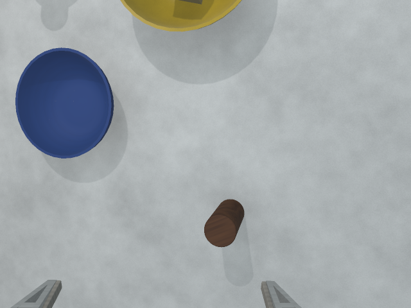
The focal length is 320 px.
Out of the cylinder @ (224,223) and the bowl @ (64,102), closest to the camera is the cylinder.
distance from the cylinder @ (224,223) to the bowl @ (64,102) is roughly 23.9 centimetres
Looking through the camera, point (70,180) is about 39.1 centimetres away.
